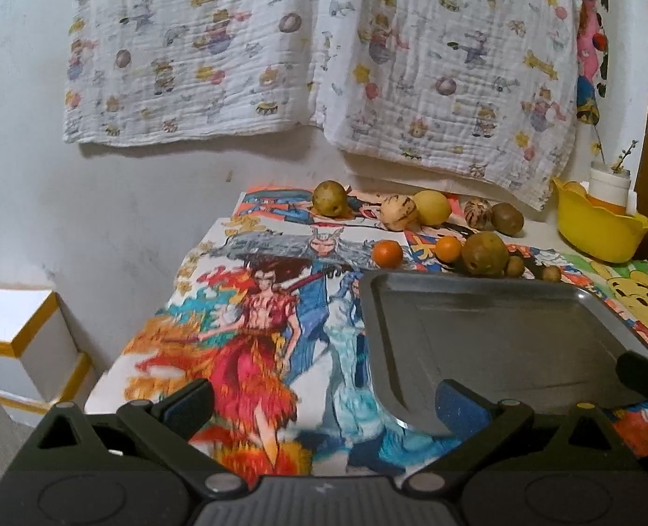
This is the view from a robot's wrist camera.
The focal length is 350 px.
checking depth order, the metal tray located at 509,343 or point 376,129 nearer the camera? Answer in a sentence. Answer: The metal tray located at 509,343 is the nearer one.
How far does the camera sit from the patterned cloth located at 247,348? Roughly is fine. Tell me briefly. Answer: Approximately 255 millimetres.
Would you say point 495,303 lies more than 200 millimetres from where the camera is? Answer: Yes.
Is point 65,266 farther from the camera than point 539,360? Answer: Yes.
How far back from the lens is point 120,289? Roughly is fine. Answer in a sentence. Answer: It's 714 millimetres away.
the depth at point 361,121? Roughly is fine. Tell me briefly. Answer: Close to 484 millimetres.
Can you tell how far point 397,338 is from the camera? Roughly is fine. Answer in a sentence. Answer: I'd say 273 millimetres.
Kindly provide the distance between the metal tray located at 509,343 and the patterned cloth located at 247,348. Roughly is fine. Answer in a sentence. Answer: I get 228 millimetres.
